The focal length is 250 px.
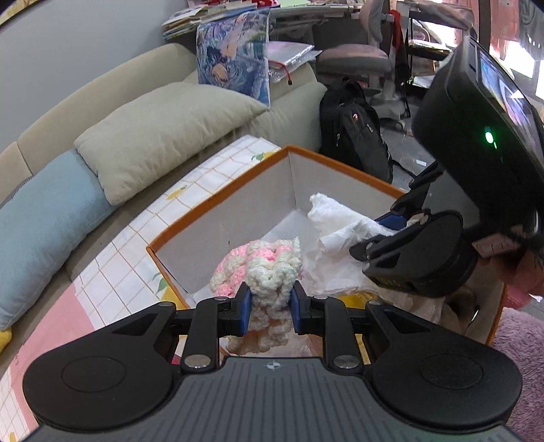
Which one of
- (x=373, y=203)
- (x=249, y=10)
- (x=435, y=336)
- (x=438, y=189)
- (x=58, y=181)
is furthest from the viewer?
(x=249, y=10)

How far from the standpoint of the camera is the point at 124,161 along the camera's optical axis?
437 millimetres

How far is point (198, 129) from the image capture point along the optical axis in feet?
1.673

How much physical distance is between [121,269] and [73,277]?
183mm

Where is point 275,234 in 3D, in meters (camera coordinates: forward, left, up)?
(0.362, -0.004, -0.010)

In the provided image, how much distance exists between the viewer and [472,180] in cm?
6.7

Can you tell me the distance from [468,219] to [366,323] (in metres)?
0.066

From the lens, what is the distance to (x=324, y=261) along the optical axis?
22.3 centimetres

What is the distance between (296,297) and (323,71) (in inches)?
58.77

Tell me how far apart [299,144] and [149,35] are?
43.30 inches

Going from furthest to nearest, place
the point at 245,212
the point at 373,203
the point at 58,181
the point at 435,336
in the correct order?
the point at 58,181 > the point at 245,212 > the point at 373,203 > the point at 435,336

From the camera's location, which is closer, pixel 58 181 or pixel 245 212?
pixel 245 212

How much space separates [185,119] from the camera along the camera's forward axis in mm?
502

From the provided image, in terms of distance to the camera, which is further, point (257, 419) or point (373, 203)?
point (373, 203)

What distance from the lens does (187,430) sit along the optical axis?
0.119ft

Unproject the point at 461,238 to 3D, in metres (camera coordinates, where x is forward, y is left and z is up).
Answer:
(0.090, -0.084, -0.005)

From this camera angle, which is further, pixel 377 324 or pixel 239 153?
pixel 239 153

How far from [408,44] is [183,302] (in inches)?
72.30

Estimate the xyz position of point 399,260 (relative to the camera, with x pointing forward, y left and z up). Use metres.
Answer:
(0.125, -0.069, -0.018)

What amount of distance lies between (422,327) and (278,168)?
27.1cm

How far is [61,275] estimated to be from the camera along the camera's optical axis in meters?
0.408

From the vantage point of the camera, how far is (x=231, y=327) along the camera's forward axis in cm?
9.8

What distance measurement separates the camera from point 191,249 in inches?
10.81
